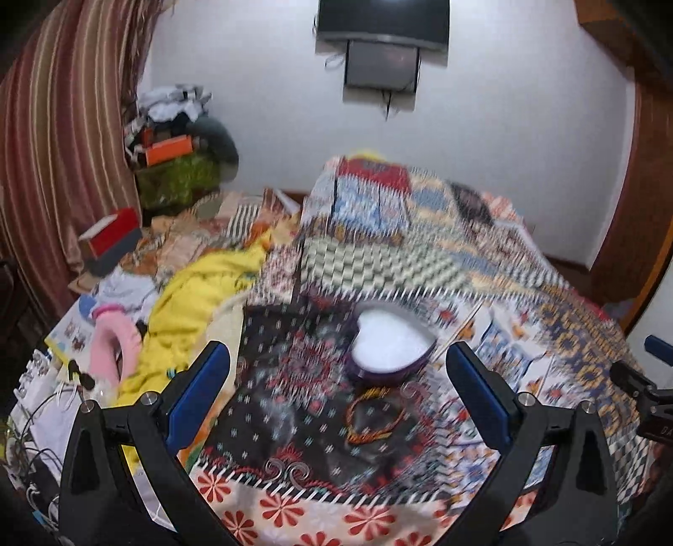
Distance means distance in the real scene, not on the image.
**Question:** how far point x=141, y=181 from point x=422, y=446
Roughly is fine.
**Answer:** Straight-line distance, point x=141, y=181 to point x=422, y=446: 178cm.

**Question:** Of the two, point x=141, y=181 and the heart box at x=388, y=347, which one is farther back?
**Answer:** Of point x=141, y=181 and the heart box at x=388, y=347, the more remote from the camera is point x=141, y=181.

**Question:** In this picture, how far from the camera is the bed at x=421, y=269? Roughly is fine.
**Answer:** The distance between the camera and the bed at x=421, y=269 comes out to 37cm.

**Question:** If you measured from the camera, would point x=311, y=473 or point x=429, y=261 be closer?
**Answer:** Of point x=311, y=473 and point x=429, y=261, the shallower in depth is point x=311, y=473.

**Question:** In this picture, how far from the camera is point x=422, y=446? Roughly is fine.
**Answer:** The distance between the lens and point x=422, y=446 is 18cm.

